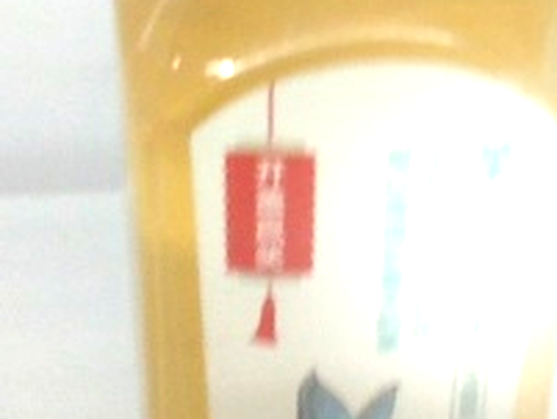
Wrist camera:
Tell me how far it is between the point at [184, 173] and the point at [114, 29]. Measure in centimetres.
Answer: 23.7 cm
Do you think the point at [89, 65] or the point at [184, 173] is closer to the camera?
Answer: the point at [184, 173]
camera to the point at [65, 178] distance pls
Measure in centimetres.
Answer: 39.9 cm
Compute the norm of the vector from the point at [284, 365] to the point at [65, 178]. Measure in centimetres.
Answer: 25.0 cm
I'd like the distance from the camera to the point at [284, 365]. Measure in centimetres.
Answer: 15.9 cm
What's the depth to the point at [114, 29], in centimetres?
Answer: 37.4 cm
